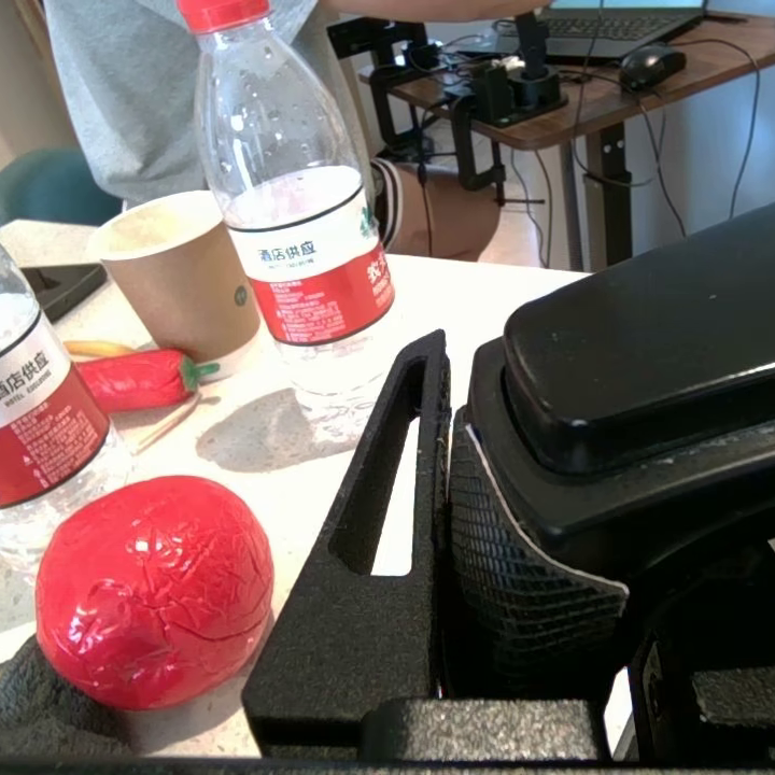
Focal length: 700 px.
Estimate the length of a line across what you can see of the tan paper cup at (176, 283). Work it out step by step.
Physical span ≈ 10.4 cm
Edges: (143, 204), (210, 361)
Span in the image = √((210 − 143)² + (361 − 204)²) = 171 px
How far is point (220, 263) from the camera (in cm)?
39.0
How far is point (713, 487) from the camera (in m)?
0.068
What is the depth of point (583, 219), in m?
1.382
